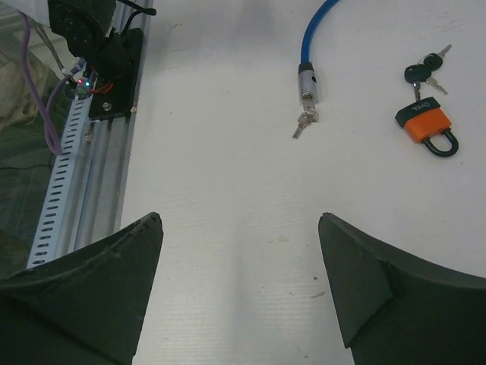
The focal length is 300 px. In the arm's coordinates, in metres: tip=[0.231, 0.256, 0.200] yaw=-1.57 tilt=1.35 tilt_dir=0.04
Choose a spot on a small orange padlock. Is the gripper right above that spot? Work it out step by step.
Small orange padlock: pixel (422, 118)
Spot straight below the gripper: (273, 278)
Offset right in the image ≈ 0.179 m
Offset up in the image ≈ 0.167 m
Image right, in the arm's axes = (cos(yaw), sin(yaw)) = (cos(-1.57), sin(-1.57)) = (0.001, -1.000)
Image up, in the arm's axes = (-sin(yaw), cos(yaw)) = (1.000, 0.001)
Move = offset right × image right + offset up × image up = 0.179 × (0.001, -1.000) + 0.167 × (1.000, 0.001) = (0.167, -0.179) m
Goal = tip + move = (0.231, 0.256) + (0.167, -0.179) = (0.398, 0.077) m
Distance to move = √(0.167² + (-0.179)²) = 0.245 m
Lined up (within 0.02 m)? 0.245 ≥ 0.02, so no
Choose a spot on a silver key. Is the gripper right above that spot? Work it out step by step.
Silver key: pixel (430, 81)
Spot straight below the gripper: (273, 278)
Offset right in the image ≈ 0.212 m
Offset up in the image ≈ 0.236 m
Image right, in the arm's axes = (cos(yaw), sin(yaw)) = (cos(-1.57), sin(-1.57)) = (0.001, -1.000)
Image up, in the arm's axes = (-sin(yaw), cos(yaw)) = (1.000, 0.001)
Move = offset right × image right + offset up × image up = 0.212 × (0.001, -1.000) + 0.236 × (1.000, 0.001) = (0.236, -0.212) m
Goal = tip + move = (0.231, 0.256) + (0.236, -0.212) = (0.467, 0.044) m
Distance to move = √(0.236² + (-0.212)²) = 0.317 m
Lined up (within 0.02 m)? 0.317 ≥ 0.02, so no
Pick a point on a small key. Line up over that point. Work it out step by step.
Small key: pixel (434, 60)
Spot straight below the gripper: (273, 278)
Offset right in the image ≈ 0.223 m
Offset up in the image ≈ 0.267 m
Image right, in the arm's axes = (cos(yaw), sin(yaw)) = (cos(-1.57), sin(-1.57)) = (0.001, -1.000)
Image up, in the arm's axes = (-sin(yaw), cos(yaw)) = (1.000, 0.001)
Move = offset right × image right + offset up × image up = 0.223 × (0.001, -1.000) + 0.267 × (1.000, 0.001) = (0.267, -0.223) m
Goal = tip + move = (0.231, 0.256) + (0.267, -0.223) = (0.498, 0.033) m
Distance to move = √(0.267² + (-0.223)²) = 0.348 m
Lined up already (within 0.02 m)? 0.348 ≥ 0.02, so no
